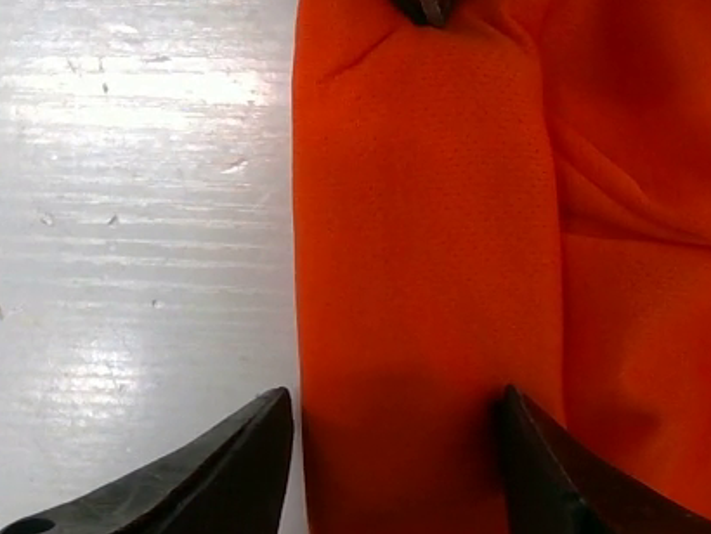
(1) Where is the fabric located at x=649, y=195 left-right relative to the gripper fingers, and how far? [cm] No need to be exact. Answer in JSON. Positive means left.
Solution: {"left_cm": -5}
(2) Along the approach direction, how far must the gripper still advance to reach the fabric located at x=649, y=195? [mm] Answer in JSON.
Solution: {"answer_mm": 29}
